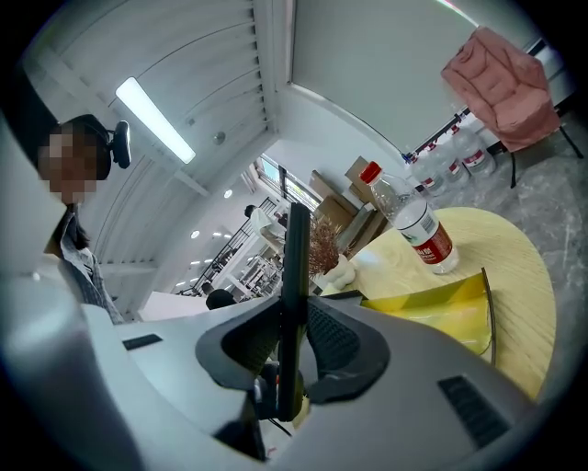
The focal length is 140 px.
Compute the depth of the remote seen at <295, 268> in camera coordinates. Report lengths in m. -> Roughly 0.10 meters
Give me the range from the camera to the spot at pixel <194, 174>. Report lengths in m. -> Roughly 1.95 meters
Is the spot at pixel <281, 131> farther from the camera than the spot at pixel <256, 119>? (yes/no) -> Yes
